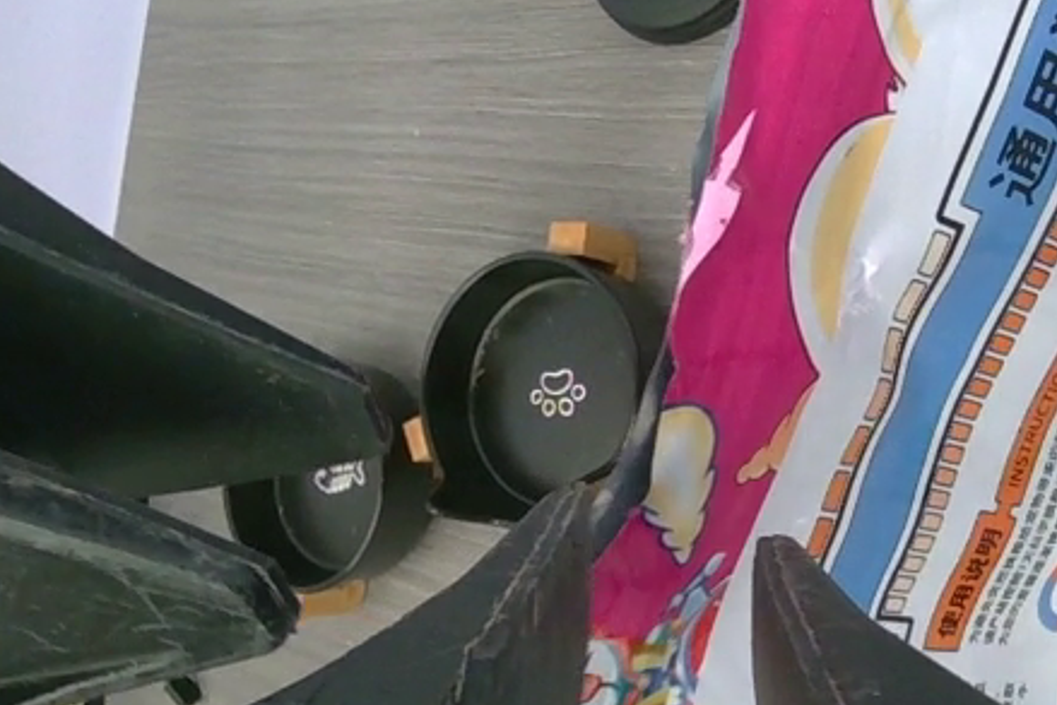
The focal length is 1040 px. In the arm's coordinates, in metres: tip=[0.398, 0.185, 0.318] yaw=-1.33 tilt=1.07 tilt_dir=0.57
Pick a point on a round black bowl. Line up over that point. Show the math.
Round black bowl: at (547, 333)
Spot straight below the gripper: (656, 544)
Gap right in the image ≈ -0.230 m
Gap up in the image ≈ 0.098 m
Image right, in the arm's axes = (cos(yaw), sin(yaw)) = (cos(-1.33), sin(-1.33)) = (0.238, -0.971)
Image up, in the arm's axes = (-sin(yaw), cos(yaw)) = (0.971, 0.238)
Move = gap right × image right + gap up × image up = -0.230 × (0.238, -0.971) + 0.098 × (0.971, 0.238) = (0.040, 0.247) m
Target = tip + move = (0.398, 0.185) + (0.040, 0.247) = (0.438, 0.432) m
Length of the move = √(0.040² + 0.247²) = 0.250 m
Lined up already (within 0.02 m)? 0.250 ≥ 0.02, so no
